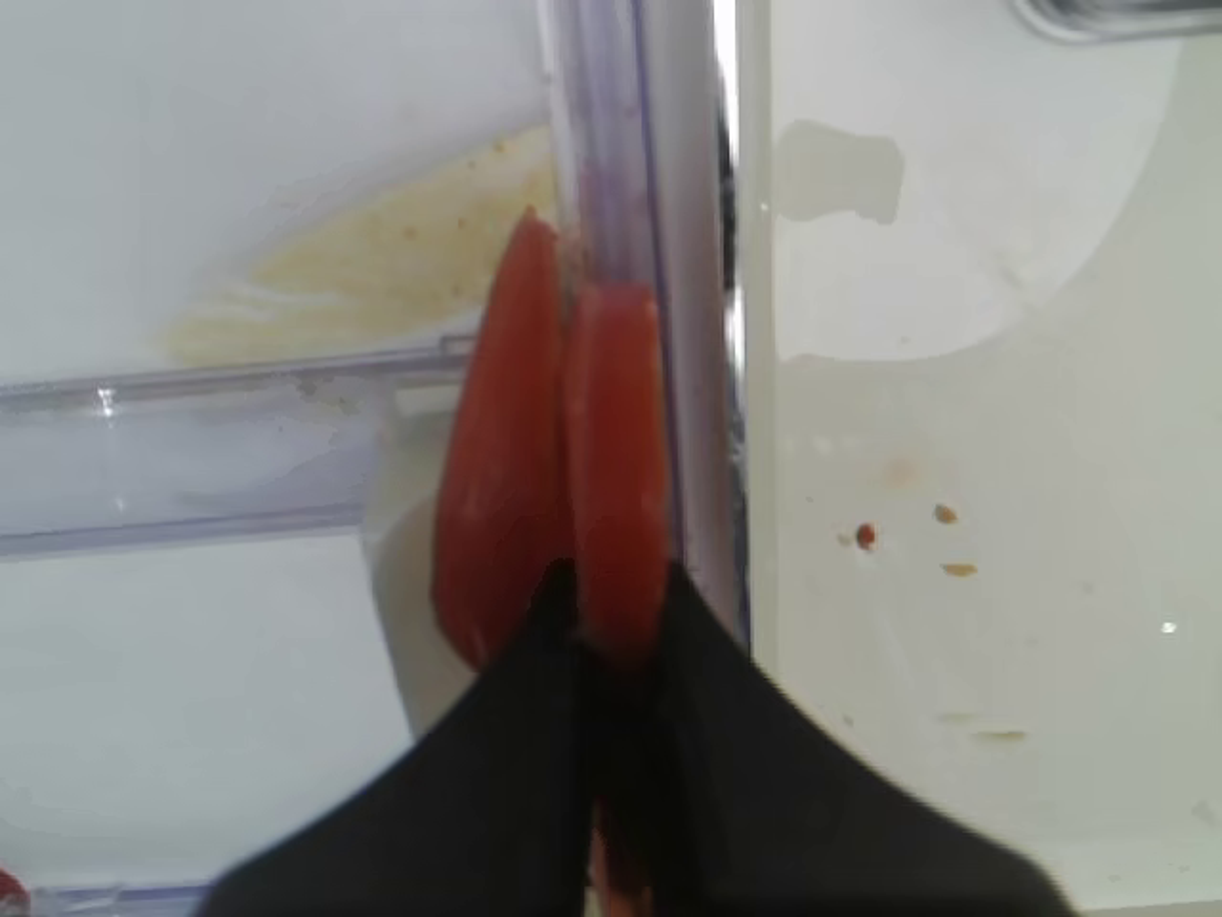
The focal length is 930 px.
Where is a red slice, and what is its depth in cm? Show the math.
Position in the image: (613, 358)
Endpoints: (606, 286), (629, 666)
Size in pixels = √((629 − 606)² + (666 − 286)²) = 381 px
True size ≈ 4.1 cm
Depth = focal length × true size / size in pixels = 930 × 4.1 / 381 = 10.0 cm
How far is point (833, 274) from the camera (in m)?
0.155
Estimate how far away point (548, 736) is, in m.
0.077
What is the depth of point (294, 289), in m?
0.157
